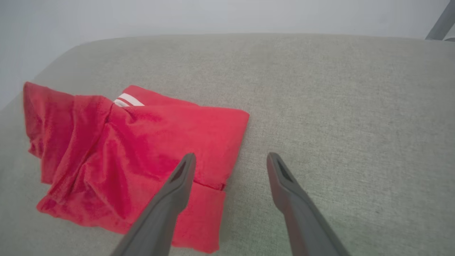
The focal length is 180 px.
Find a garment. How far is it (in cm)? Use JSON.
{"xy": [111, 147], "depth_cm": 16.8}
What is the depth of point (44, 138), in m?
0.154
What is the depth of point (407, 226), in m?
0.128
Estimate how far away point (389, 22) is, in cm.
38.2
